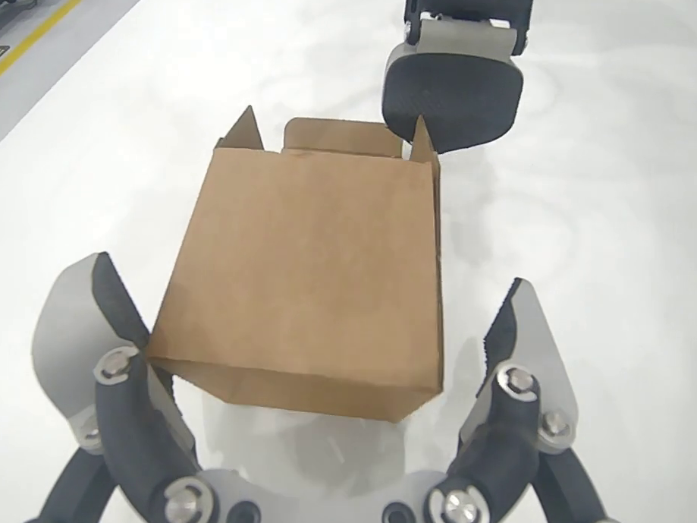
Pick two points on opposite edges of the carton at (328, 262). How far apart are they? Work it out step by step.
Actual span ≈ 8.1 cm
Endpoints: (180, 246), (439, 275)
Apparent span = √((439 − 180)² + (275 − 246)²) = 261 px
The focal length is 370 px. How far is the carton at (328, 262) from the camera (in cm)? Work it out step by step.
Distance from the camera = focal length × actual span / apparent span = 370 × 8.1 / 261 = 11.5 cm
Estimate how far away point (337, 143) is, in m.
0.21
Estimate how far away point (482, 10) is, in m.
0.14
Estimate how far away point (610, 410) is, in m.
0.16
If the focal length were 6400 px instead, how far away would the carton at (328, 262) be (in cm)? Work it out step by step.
Distance from the camera = focal length × actual span / apparent span = 6400 × 8.1 / 261 = 198.6 cm
